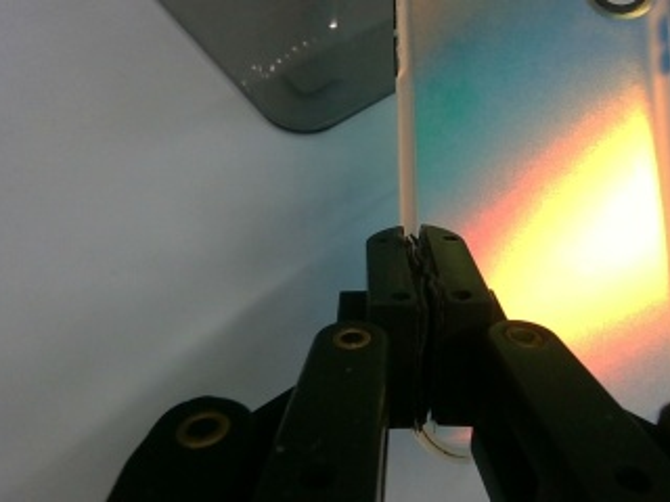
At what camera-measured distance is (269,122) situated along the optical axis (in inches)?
7.95

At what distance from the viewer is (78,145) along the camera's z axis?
190 mm

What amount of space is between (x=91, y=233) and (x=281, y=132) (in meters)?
0.084

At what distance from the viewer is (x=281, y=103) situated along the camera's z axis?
0.205m

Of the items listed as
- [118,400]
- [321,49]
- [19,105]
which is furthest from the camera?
[321,49]

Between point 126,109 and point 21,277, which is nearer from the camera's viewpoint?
point 21,277

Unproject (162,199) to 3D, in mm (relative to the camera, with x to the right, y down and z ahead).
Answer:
(-67, -20, 182)

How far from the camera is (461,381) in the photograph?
74 millimetres

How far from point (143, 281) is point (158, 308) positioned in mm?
12

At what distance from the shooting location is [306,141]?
19.9 centimetres

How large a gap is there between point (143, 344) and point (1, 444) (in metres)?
0.047

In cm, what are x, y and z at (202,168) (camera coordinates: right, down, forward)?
(-5.4, -3.4, 18.9)

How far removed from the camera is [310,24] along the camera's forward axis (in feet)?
0.753

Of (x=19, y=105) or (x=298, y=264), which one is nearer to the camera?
(x=298, y=264)

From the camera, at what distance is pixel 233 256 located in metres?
0.174

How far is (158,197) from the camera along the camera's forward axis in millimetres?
182

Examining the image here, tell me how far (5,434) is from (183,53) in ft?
0.544

